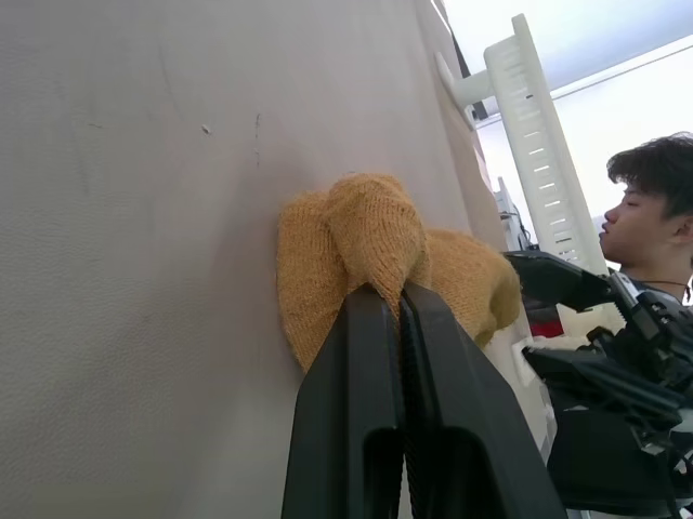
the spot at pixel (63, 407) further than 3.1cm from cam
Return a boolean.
True
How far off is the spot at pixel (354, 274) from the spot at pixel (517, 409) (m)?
0.050m
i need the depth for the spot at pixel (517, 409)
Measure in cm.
6.3cm
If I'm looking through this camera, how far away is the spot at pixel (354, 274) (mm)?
103mm
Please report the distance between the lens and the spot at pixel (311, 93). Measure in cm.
17.4cm
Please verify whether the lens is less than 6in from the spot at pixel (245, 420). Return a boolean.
True
